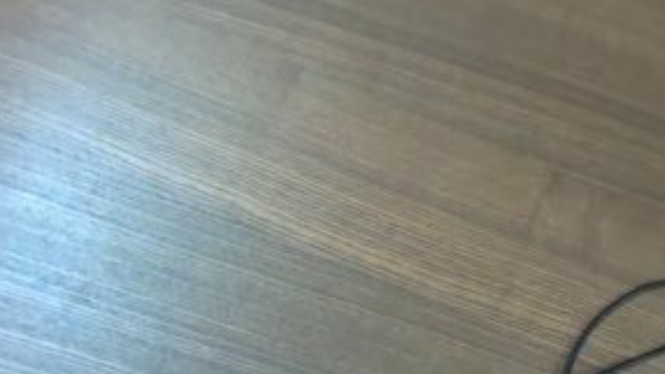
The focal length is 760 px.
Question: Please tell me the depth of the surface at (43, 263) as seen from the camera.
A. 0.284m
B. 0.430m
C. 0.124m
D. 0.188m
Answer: B

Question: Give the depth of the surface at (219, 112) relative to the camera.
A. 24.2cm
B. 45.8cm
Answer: B

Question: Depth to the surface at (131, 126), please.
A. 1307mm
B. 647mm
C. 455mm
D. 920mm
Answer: C

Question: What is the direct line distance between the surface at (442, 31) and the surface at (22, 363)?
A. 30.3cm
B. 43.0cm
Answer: A

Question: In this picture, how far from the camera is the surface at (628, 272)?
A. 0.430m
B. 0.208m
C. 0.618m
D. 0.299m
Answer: A

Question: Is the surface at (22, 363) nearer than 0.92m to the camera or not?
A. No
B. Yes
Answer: B

